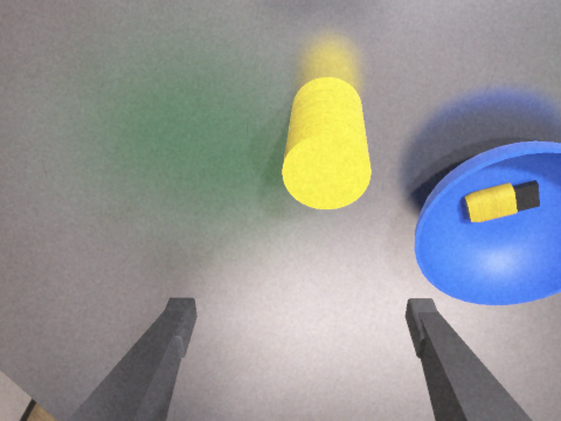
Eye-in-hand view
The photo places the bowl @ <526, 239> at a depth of 321 millimetres.
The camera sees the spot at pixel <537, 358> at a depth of 419 millimetres.
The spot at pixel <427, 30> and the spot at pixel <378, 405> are 409 millimetres apart.
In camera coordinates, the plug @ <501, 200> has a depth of 291 millimetres.
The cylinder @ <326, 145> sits 212 millimetres from the camera.
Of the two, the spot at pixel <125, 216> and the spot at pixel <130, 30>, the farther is the spot at pixel <125, 216>.
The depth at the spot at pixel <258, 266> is 373 millimetres.
